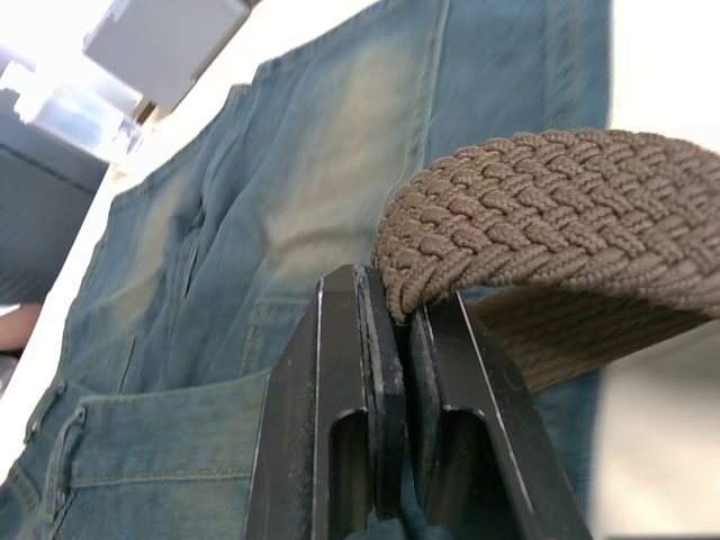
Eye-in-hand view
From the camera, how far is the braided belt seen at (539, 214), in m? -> about 0.066 m
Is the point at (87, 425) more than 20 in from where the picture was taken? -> no
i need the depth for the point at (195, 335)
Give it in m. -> about 0.268 m
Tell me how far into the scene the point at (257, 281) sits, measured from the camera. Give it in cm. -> about 24.8 cm
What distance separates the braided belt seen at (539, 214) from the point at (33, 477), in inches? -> about 17.9 in
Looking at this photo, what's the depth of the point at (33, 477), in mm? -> about 354 mm
